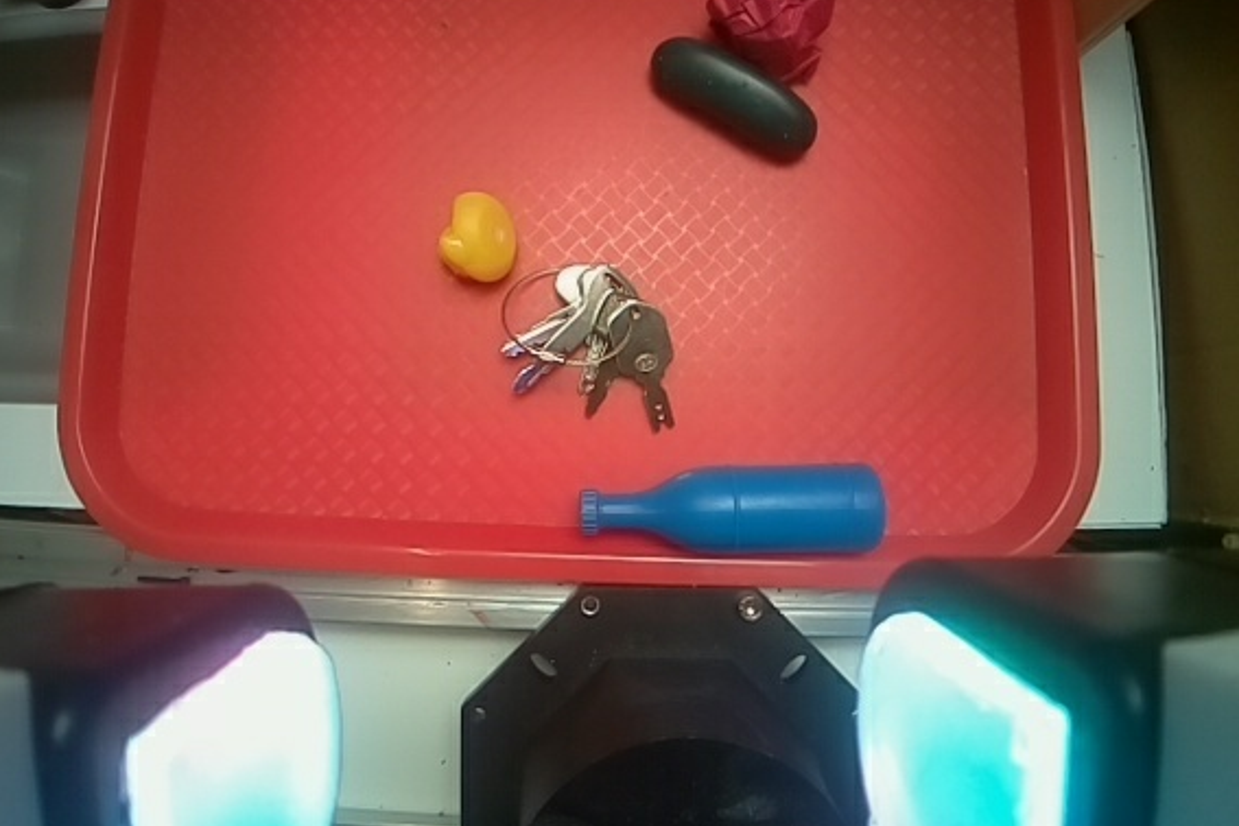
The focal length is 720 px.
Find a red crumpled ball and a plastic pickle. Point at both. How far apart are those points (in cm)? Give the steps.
Red crumpled ball: at (774, 12), depth ≈ 27.8 cm
Plastic pickle: at (733, 99), depth ≈ 28.3 cm
Difference in the image plane ≈ 3.8 cm
Depth difference = 28.3 - 27.8 = 0.5 cm
Distance = sqrt(difference in the image plane^2 + depth difference^2) = sqrt(3.8^2 + 0.5^2) = 3.8 cm
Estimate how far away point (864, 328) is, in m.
0.288
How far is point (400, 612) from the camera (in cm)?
28.5
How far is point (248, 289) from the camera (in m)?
0.293
